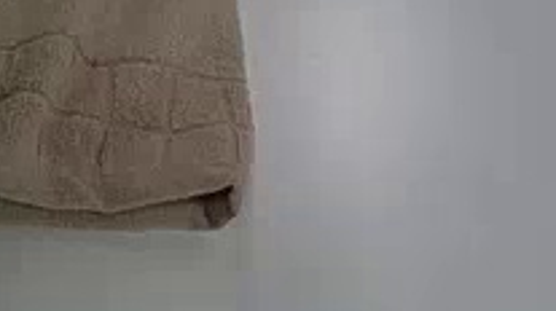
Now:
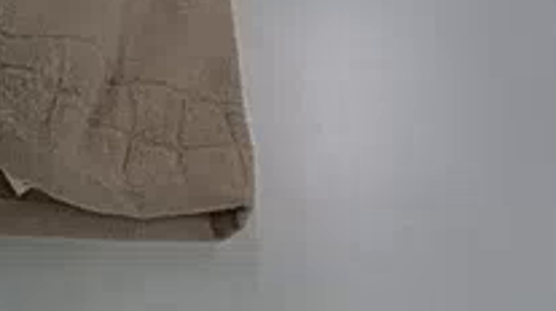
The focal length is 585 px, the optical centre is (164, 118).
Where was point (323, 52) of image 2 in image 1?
[330, 24]
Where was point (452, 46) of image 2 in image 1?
[471, 20]
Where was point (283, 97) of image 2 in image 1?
[285, 72]
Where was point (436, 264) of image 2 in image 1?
[455, 252]
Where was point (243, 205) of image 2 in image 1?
[233, 185]
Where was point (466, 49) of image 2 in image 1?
[486, 23]
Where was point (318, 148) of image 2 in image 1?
[323, 126]
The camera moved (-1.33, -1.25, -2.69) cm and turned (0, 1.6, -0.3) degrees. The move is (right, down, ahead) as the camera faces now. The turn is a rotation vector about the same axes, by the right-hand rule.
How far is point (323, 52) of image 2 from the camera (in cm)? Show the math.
In image 1: (330, 24)
Lens distortion: small
Corrected for the turn = (330, 24) rotated by (0, -1.6, 0.3) degrees = (313, 26)
Shift in y = 26 - 52 = -26 px
Pixels from centre = 26 - 118 = -92 px
Depth = (focal length * move down - pixels from centre * move ahead) / shift = (585 * (-1.25) - (-92) * (-2.69)) / (-26) = (-731.25 - 247.48) / (-26) = -978.73 / (-26) = 37.6 cm
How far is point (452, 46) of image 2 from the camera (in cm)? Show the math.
In image 1: (471, 20)
Lens distortion: small
Corrected for the turn = (471, 20) rotated by (0, -1.6, 0.3) degrees = (451, 23)
Shift in y = 23 - 46 = -23 px
Pixels from centre = 23 - 118 = -95 px
Depth = (focal length * move down - pixels from centre * move ahead) / shift = (585 * (-1.25) - (-95) * (-2.69)) / (-23) = (-731.25 - 255.55) / (-23) = -986.8 / (-23) = 42.9 cm
